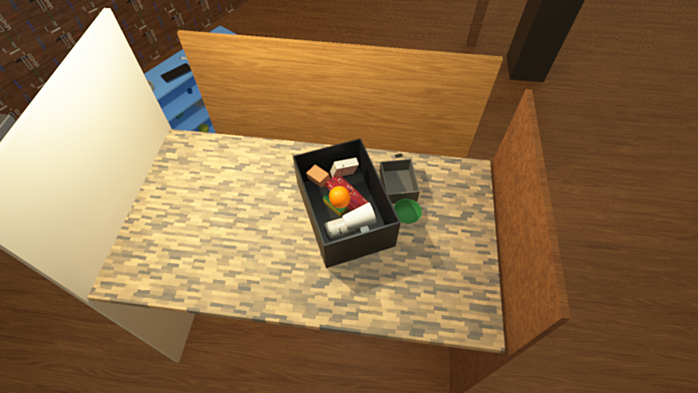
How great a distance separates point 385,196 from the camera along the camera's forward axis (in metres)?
1.412

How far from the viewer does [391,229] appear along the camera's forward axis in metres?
1.359

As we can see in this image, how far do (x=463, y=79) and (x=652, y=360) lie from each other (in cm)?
174.8

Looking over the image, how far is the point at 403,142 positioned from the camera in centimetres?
220.4

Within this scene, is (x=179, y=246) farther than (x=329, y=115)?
No

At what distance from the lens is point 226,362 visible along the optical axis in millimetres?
2129

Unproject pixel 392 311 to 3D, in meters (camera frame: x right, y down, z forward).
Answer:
(0.140, 0.373, 1.352)

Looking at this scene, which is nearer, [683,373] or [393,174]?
[393,174]

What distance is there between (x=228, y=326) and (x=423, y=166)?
4.473 ft

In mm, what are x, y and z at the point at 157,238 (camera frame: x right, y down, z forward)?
(-687, 152, 1495)

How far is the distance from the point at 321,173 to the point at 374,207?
0.813ft

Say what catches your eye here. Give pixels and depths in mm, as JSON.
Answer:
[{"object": "jar", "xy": [338, 229], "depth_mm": 1446}, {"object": "bin", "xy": [399, 179], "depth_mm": 1640}, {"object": "box", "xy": [318, 175], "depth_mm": 1471}]

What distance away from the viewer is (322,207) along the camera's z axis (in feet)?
5.142

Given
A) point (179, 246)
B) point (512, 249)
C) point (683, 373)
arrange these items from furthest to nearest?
point (683, 373) > point (179, 246) > point (512, 249)

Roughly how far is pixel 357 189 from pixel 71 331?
1783mm

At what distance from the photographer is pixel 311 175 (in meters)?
1.474

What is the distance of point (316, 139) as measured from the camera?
227.1 centimetres

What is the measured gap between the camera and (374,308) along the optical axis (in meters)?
1.358
